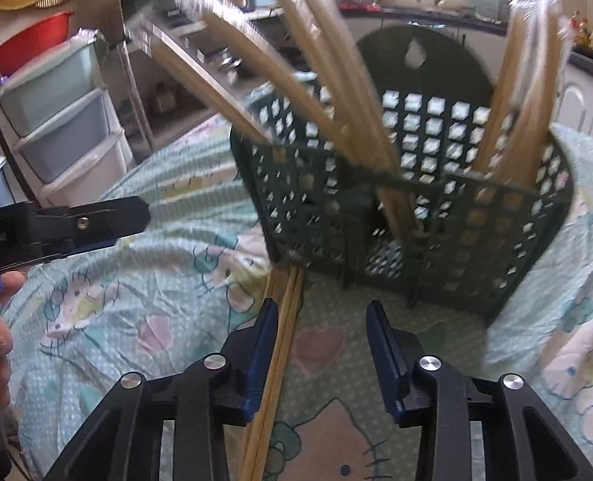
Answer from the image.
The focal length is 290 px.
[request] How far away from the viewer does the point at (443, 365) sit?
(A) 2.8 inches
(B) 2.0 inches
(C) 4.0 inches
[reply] (A) 2.8 inches
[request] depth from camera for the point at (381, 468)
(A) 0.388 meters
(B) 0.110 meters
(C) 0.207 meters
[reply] (B) 0.110 meters
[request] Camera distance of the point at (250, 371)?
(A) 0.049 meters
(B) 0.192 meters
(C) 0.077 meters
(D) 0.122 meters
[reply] (C) 0.077 meters
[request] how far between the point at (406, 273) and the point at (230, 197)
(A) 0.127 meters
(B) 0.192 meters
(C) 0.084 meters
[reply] (B) 0.192 meters
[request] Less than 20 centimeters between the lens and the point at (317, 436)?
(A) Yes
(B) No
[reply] (A) Yes
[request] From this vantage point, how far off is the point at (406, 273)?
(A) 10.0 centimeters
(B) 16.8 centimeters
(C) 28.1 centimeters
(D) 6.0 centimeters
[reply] (B) 16.8 centimeters
